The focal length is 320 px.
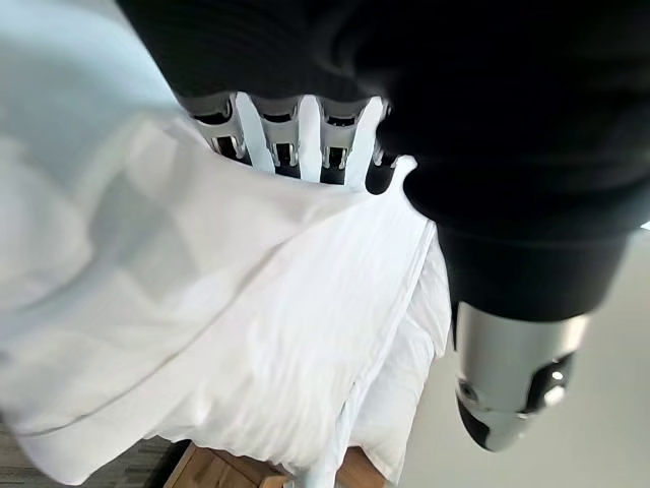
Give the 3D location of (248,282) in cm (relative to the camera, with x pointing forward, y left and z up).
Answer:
(23.2, 6.1, -1.5)

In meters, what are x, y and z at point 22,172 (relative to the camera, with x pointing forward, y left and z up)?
(0.124, 0.122, 0.035)

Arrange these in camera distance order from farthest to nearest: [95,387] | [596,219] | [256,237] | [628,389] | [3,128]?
[628,389] > [256,237] > [95,387] > [3,128] > [596,219]

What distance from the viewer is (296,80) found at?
0.236 feet

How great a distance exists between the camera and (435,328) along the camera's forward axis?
1.135 metres

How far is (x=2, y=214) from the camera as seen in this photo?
0.120 meters

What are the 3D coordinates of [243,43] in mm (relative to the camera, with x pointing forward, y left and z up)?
(63, 18, 43)

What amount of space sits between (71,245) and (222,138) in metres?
0.080

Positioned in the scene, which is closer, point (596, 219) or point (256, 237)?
point (596, 219)

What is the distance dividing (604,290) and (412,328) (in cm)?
108.5

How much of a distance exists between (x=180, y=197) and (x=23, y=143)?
0.197 feet

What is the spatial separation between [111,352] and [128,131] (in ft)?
0.355

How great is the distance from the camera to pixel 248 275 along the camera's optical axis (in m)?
0.226

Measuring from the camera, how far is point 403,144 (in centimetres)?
6.0

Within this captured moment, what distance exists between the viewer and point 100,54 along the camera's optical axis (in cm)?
14.0

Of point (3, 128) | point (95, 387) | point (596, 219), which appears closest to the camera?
point (596, 219)

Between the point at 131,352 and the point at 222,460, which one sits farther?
the point at 222,460

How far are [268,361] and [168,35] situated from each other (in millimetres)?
286

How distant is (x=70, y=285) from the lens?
0.143 metres

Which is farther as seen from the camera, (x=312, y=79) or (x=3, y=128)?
(x=3, y=128)

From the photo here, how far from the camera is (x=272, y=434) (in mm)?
444

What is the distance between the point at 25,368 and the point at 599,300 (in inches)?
7.88

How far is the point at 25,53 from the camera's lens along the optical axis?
0.123 meters
